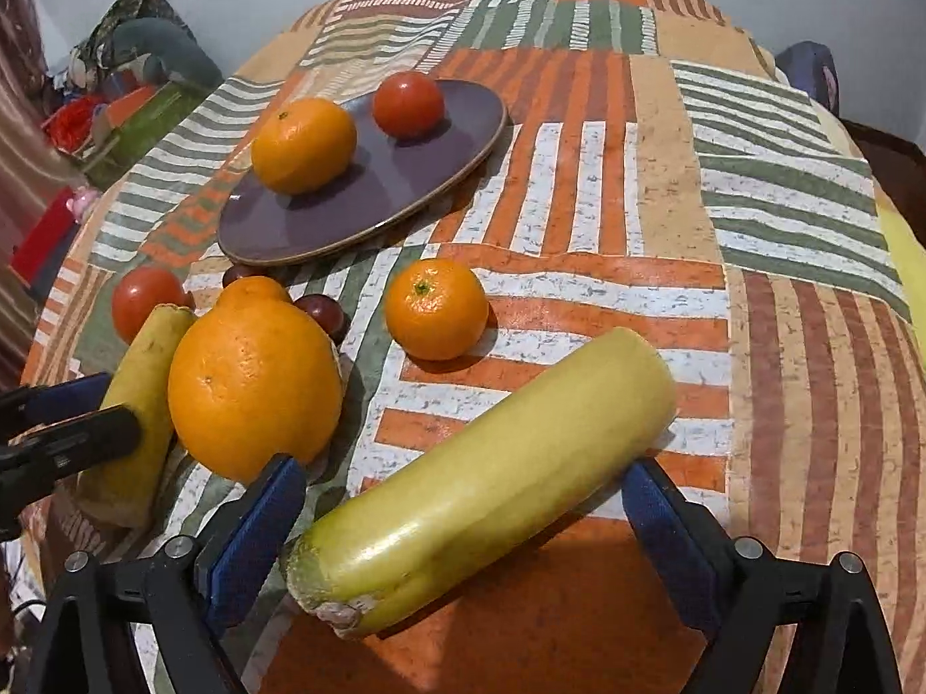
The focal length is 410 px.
[request] Which of the red tomato at (409, 103) or the orange at (435, 302) could the wrist camera touch with a longer straight move?
[A] the red tomato [B] the orange
[reply] [A]
[request] In a list sorted by increasing x-coordinate, would an object exactly at the image centre come before or after the striped patchwork cloth at (661, 188)?
[A] after [B] before
[reply] [B]
[request] Would the centre of the photo get closer to the striped patchwork cloth at (661, 188) if the striped patchwork cloth at (661, 188) were nudged slightly rightward?
[A] yes [B] no
[reply] [B]
